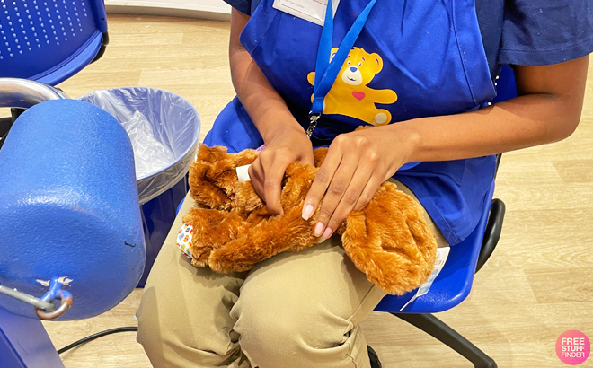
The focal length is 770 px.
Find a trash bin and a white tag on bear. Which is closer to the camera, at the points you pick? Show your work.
Trash bin: at (154, 153), depth ≈ 160.3 cm
White tag on bear: at (433, 276), depth ≈ 100.1 cm
Depths: 100.1 < 160.3
Closer: white tag on bear
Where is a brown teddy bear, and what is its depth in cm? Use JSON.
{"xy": [268, 234], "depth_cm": 91.5}
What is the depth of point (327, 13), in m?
0.97
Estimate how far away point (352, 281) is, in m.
0.95
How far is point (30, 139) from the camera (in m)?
0.69
